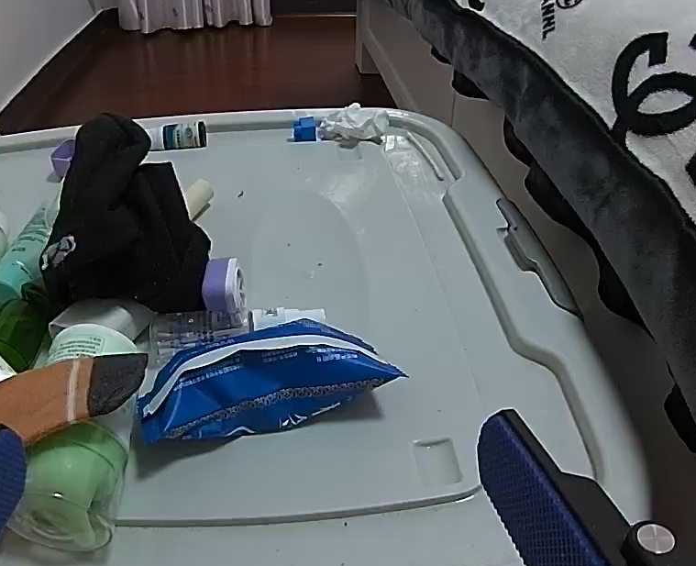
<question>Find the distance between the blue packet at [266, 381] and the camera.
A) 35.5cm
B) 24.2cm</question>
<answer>B) 24.2cm</answer>
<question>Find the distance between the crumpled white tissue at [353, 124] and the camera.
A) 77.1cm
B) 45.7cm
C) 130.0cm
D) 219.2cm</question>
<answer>B) 45.7cm</answer>
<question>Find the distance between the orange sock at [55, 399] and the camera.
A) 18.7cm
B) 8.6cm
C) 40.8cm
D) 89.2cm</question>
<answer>A) 18.7cm</answer>
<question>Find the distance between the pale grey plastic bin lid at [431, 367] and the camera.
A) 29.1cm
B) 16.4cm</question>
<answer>A) 29.1cm</answer>
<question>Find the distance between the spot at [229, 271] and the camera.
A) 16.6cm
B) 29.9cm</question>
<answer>B) 29.9cm</answer>
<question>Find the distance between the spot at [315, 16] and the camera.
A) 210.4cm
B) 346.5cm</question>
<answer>A) 210.4cm</answer>
